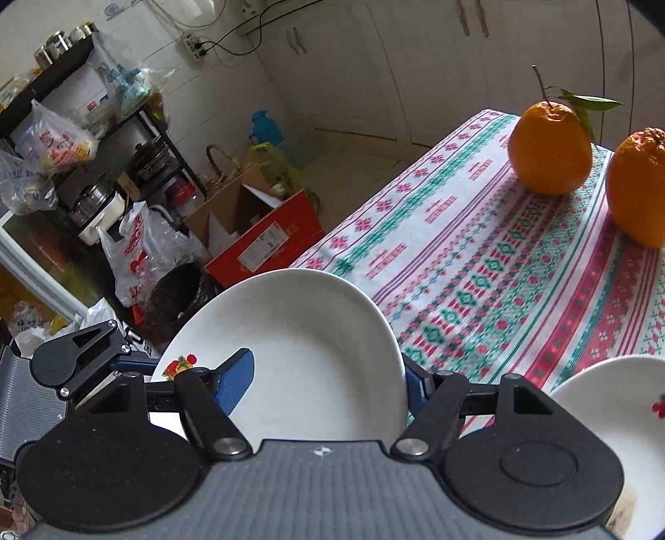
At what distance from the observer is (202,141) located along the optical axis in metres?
1.39

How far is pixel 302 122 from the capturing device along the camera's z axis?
1555 mm

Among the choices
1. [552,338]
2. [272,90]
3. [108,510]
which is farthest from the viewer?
[272,90]

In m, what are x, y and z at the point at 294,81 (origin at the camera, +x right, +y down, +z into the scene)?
(-0.142, -1.042, 1.332)

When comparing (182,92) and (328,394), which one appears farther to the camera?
(182,92)

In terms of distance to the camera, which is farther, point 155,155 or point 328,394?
point 155,155

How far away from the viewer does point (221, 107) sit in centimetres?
136.0

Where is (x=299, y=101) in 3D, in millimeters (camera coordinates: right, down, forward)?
(-127, -987, 1455)

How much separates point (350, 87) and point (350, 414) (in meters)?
1.34

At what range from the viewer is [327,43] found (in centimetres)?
97.3

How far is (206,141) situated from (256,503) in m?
1.68

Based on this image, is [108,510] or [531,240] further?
[531,240]

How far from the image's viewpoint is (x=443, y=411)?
0.232 feet

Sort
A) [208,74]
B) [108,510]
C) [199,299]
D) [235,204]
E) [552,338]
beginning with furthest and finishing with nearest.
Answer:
1. [208,74]
2. [235,204]
3. [199,299]
4. [552,338]
5. [108,510]

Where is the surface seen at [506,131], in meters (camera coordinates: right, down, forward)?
(0.209, -0.174, 0.274)

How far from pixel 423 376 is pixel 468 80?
0.99 meters

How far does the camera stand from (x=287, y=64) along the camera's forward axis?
4.060ft

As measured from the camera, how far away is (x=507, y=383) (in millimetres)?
79

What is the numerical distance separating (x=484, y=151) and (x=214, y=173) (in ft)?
4.78

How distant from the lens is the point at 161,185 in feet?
3.84

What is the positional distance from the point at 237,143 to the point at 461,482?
5.690 ft

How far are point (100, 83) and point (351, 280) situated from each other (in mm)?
1558

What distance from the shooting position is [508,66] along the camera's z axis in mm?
573
